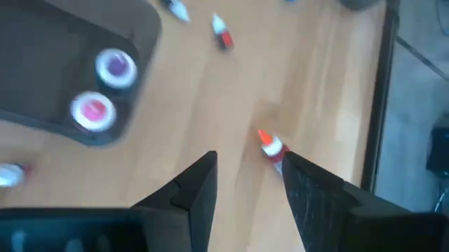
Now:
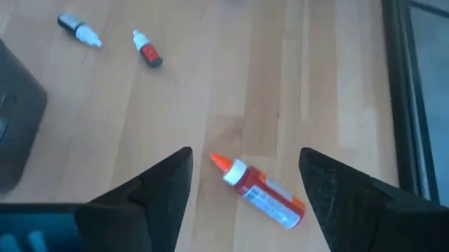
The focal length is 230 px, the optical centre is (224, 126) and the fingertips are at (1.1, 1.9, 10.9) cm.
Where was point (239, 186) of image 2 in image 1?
[273, 156]
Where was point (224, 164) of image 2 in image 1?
[266, 139]
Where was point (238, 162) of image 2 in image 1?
[277, 138]
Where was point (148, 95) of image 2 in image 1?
[217, 73]
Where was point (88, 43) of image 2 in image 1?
[179, 16]
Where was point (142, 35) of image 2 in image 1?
[221, 20]
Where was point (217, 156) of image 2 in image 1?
[262, 131]
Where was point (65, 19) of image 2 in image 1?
out of view
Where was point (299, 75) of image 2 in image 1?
[319, 80]
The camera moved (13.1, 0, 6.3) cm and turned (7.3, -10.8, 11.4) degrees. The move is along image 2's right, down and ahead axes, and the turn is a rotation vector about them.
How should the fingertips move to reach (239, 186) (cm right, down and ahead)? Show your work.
In image 1: (273, 156)
Lens distortion: small
Without the rotation = (273, 156) rotated by (-7.3, 10.8, -11.4) degrees = (331, 173)
Shift in x = 331 - 239 = 92 px
Pixels from centre = 331 - 224 = 107 px
Depth = (focal length · move right - pixels from centre · move ahead) / shift = (230 · 13.1 - 107 · 6.3) / 92 = (3013 - 674.1) / 92 = 2338.9 / 92 = 25.4 cm
Right of the camera = (x - centre x) · depth / focal length = (239 - 224) · 25.4 / 230 = 1.7 cm
Down from the camera = (y - centre y) · depth / focal length = (186 - 126) · 25.4 / 230 = 6.6 cm
From the fingertips = (right, down, depth) - fingertips = (1.7, 6.6, 25.4) - (1.1, 1.9, 10.9) = (0.6, 4.7, 14.5) cm
Is that point where the fingertips would close? no
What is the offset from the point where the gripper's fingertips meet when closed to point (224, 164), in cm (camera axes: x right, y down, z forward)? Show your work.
In image 1: (266, 139)
Lens distortion: small
Without the rotation = (266, 139) rotated by (-7.3, 10.8, -11.4) degrees = (319, 156)
Shift in x = 319 - 224 = 95 px
Pixels from centre = 319 - 224 = 95 px
Depth = (focal length · move right - pixels from centre · move ahead) / shift = (230 · 13.1 - 95 · 6.3) / 95 = (3013 - 598.5) / 95 = 2414.5 / 95 = 25.4 cm
Right of the camera = (x - centre x) · depth / focal length = (224 - 224) · 25.4 / 230 = 0.0 cm
Down from the camera = (y - centre y) · depth / focal length = (164 - 126) · 25.4 / 230 = 4.2 cm
From the fingertips = (right, down, depth) - fingertips = (0.0, 4.2, 25.4) - (1.1, 1.9, 10.9) = (-1.1, 2.3, 14.5) cm
Is that point where the fingertips would close? no
